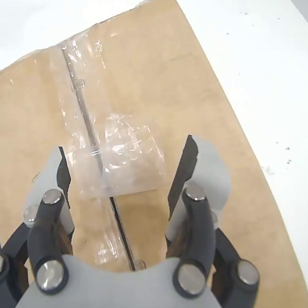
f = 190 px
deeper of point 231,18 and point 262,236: point 231,18
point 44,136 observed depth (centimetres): 16
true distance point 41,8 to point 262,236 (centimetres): 55
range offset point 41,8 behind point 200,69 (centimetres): 20
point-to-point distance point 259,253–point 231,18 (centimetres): 38
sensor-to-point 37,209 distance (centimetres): 8
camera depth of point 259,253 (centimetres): 15
